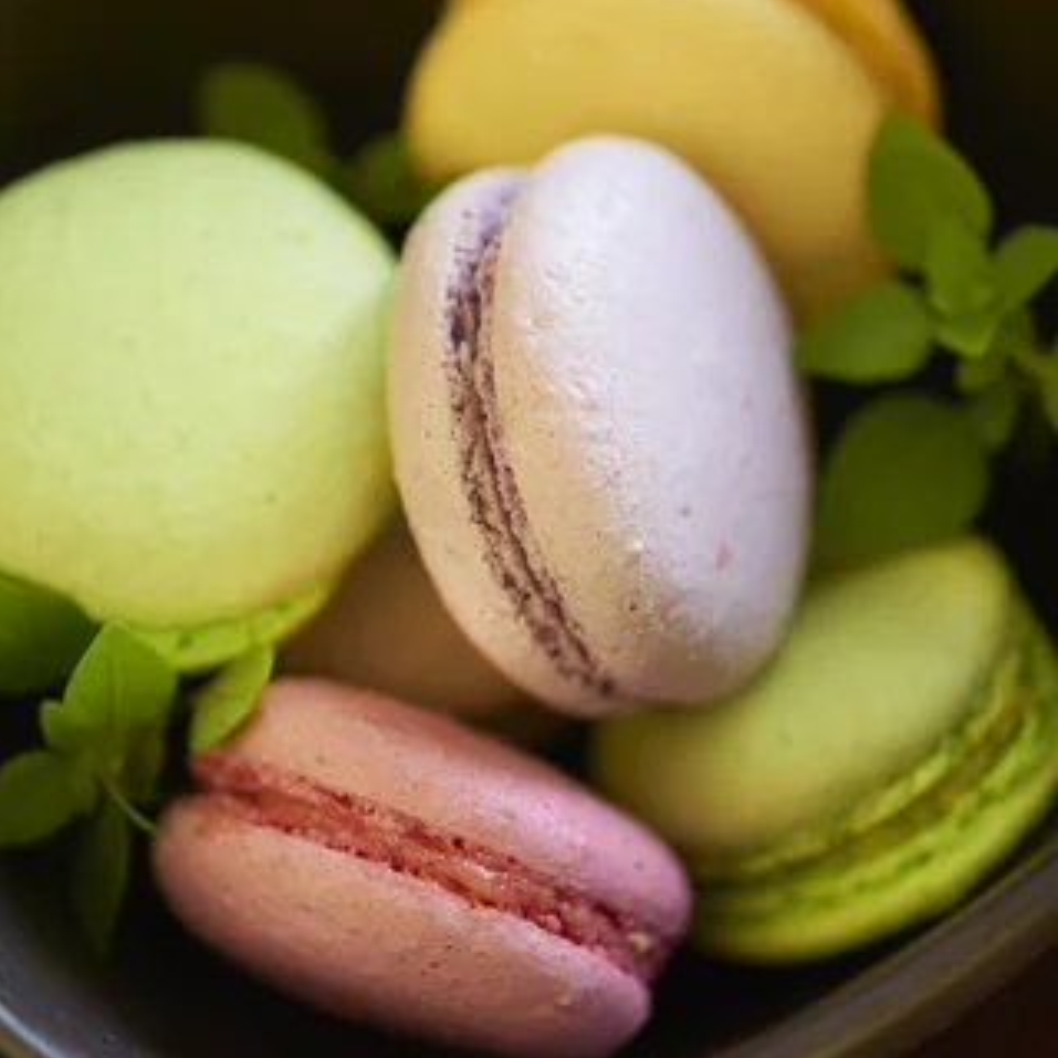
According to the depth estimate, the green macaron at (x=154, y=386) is 12 inches from the camera.
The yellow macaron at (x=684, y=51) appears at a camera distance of 12 inches.
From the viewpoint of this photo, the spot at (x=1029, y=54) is 12 inches away.
